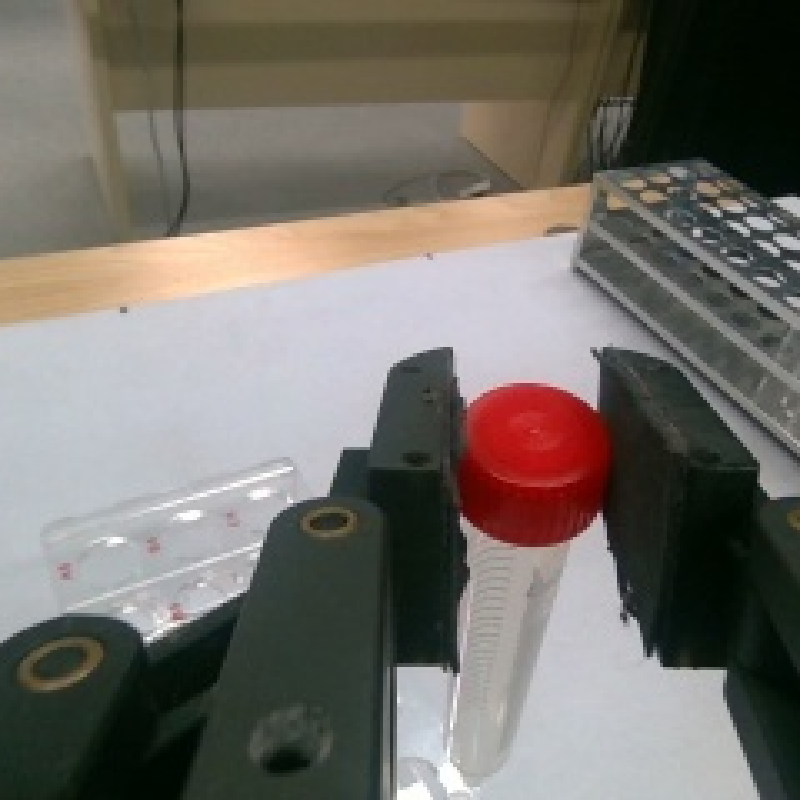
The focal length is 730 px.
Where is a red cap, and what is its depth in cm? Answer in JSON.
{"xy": [535, 471], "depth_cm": 9.3}
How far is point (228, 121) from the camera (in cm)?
221.8
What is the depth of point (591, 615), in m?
0.304
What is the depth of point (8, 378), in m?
0.354
